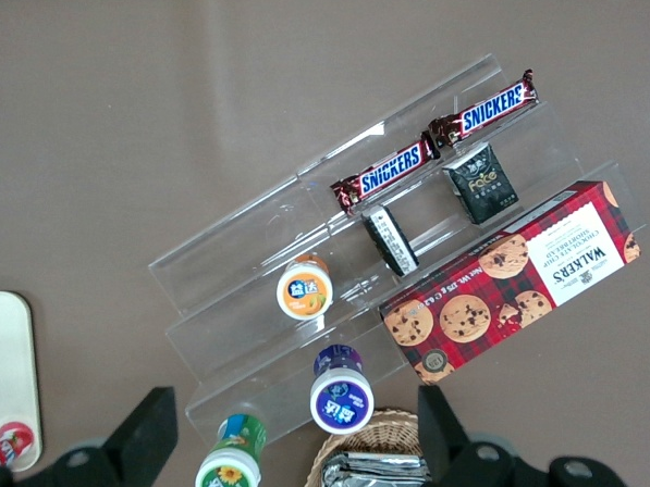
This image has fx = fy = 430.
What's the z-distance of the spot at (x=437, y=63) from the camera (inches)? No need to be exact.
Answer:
22 in
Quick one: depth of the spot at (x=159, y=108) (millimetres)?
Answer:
560 mm
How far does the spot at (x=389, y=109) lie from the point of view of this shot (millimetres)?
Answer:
562 mm
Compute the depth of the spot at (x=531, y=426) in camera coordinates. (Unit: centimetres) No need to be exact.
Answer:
62 cm
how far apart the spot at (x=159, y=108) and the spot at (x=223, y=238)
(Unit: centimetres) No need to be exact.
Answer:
19 cm
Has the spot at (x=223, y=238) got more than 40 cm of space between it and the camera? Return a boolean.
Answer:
true
